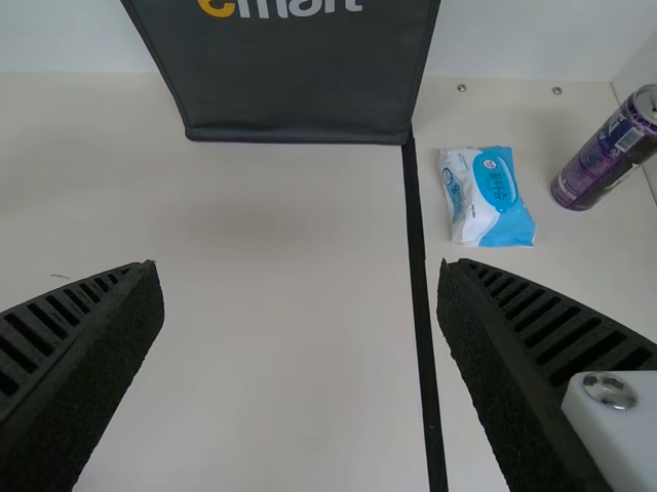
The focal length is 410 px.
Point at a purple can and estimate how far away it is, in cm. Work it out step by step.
Position in the image: (623, 144)
Edge pixels: (596, 133), (635, 168)
Span in pixels = sqrt((635 - 596)**2 + (168 - 133)**2) = 52 px
Physical span ~ 5.3 cm
Distance from the camera = focal length * physical span / span in pixels = 410 * 5.3 / 52 = 41.8 cm
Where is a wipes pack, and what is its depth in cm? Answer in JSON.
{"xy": [491, 217], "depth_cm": 43.8}
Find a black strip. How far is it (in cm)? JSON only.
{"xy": [412, 185], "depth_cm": 51.5}
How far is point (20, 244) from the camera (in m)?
0.473
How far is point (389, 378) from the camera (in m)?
0.415
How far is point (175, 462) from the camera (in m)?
0.379
